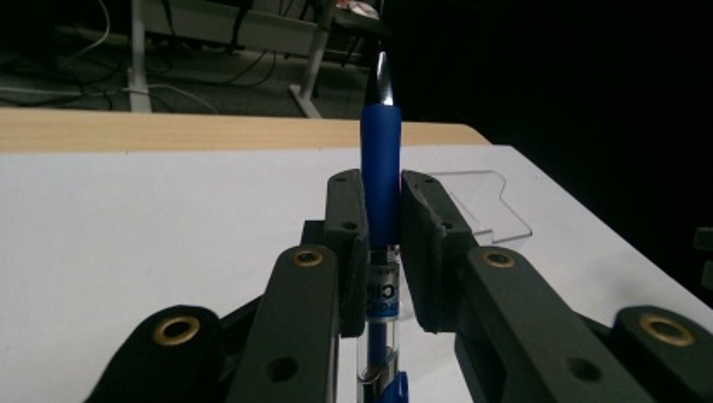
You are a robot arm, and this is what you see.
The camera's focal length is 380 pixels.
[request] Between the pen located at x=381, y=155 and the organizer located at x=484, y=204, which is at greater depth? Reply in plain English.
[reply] In terms of distance to the camera, between the pen located at x=381, y=155 and the organizer located at x=484, y=204 the larger belongs to the organizer.
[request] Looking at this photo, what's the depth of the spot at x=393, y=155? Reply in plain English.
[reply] The image puts the spot at x=393, y=155 at a depth of 10.6 centimeters.
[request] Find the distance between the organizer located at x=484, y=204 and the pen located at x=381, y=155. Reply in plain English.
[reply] The segment joining the organizer located at x=484, y=204 and the pen located at x=381, y=155 has a length of 24.1 centimeters.
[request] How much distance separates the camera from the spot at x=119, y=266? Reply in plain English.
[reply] The distance from the camera to the spot at x=119, y=266 is 25.1 centimeters.
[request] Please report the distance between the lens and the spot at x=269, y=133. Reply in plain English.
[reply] Relative to the camera, the spot at x=269, y=133 sits at a depth of 46.6 centimeters.
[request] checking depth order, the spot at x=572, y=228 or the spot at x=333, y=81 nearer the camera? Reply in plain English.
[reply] Between the spot at x=333, y=81 and the spot at x=572, y=228, the nearer to the camera turns out to be the spot at x=572, y=228.
